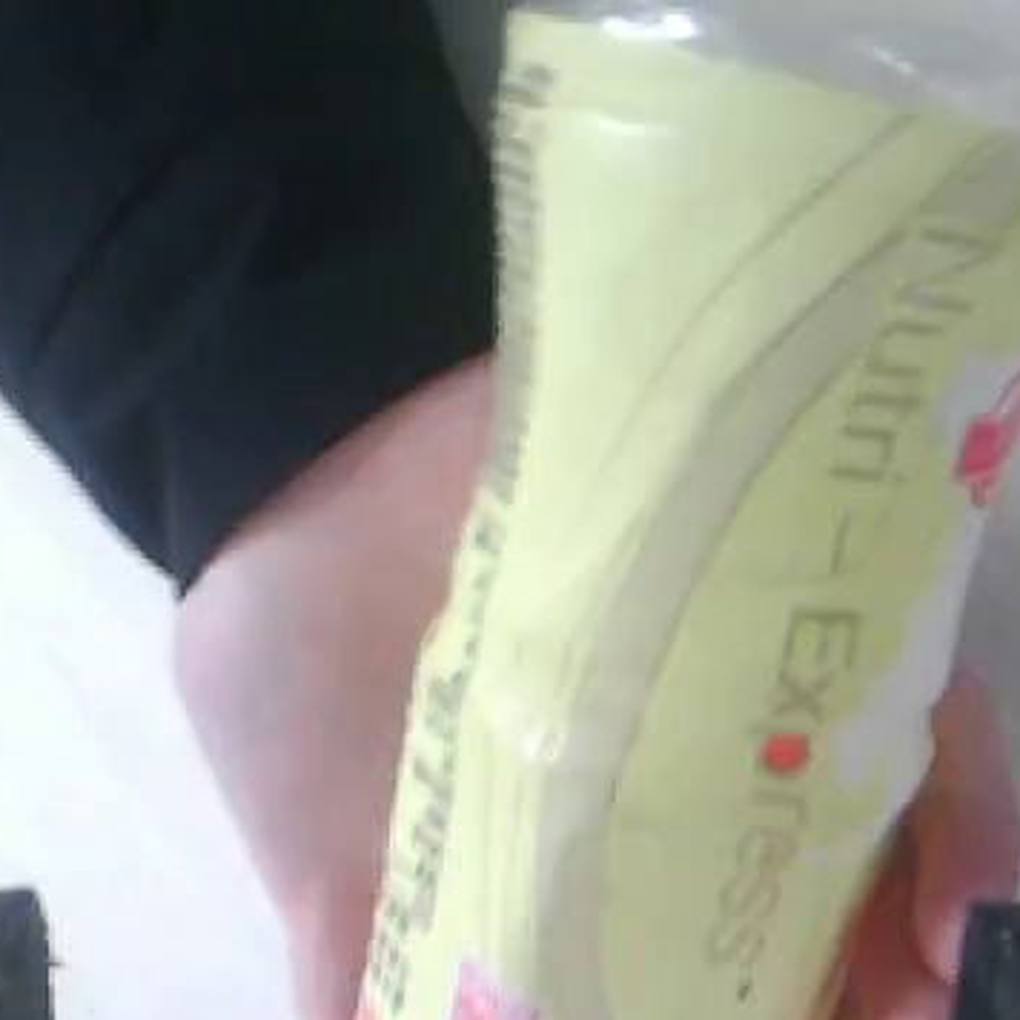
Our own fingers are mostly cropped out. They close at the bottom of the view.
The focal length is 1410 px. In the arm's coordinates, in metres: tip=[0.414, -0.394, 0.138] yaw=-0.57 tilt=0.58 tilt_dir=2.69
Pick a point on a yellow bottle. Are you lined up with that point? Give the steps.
Yellow bottle: pixel (706, 746)
Spot straight below the gripper: (679, 837)
Offset right in the picture ≈ 0.002 m
Offset up in the picture ≈ 0.011 m
Picture right, in the arm's axes = (cos(yaw), sin(yaw)) = (cos(-0.57), sin(-0.57)) = (0.842, -0.540)
Picture up, in the arm's axes = (-sin(yaw), cos(yaw)) = (0.540, 0.842)
Move = offset right · picture right + offset up · picture up = 0.002 · (0.842, -0.540) + 0.011 · (0.540, 0.842) = (0.008, 0.008) m
Goal = tip + move = (0.414, -0.394) + (0.008, 0.008) = (0.422, -0.386) m
Distance to move = √(0.008² + 0.008²) = 0.011 m
Lined up (within 0.02 m)? 0.011 < 0.02, so yes
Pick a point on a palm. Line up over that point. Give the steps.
Palm: pixel (308, 720)
Spot straight below the gripper: (679, 837)
Offset right in the picture ≈ -0.071 m
Offset up in the picture ≈ -0.019 m (as if seen from straight overhead; perspective puts the point's pixel above the landing spot)
Picture right, in the arm's axes = (cos(yaw), sin(yaw)) = (cos(-0.57), sin(-0.57)) = (0.842, -0.540)
Picture up, in the arm's axes = (-sin(yaw), cos(yaw)) = (0.540, 0.842)
Move = offset right · picture right + offset up · picture up = -0.071 · (0.842, -0.540) + (-0.019) · (0.540, 0.842) = (-0.070, 0.022) m
Goal = tip + move = (0.414, -0.394) + (-0.070, 0.022) = (0.344, -0.372) m
Distance to move = √((-0.070)² + 0.022²) = 0.073 m
Lined up to begin with (within 0.02 m)? 0.073 ≥ 0.02, so no
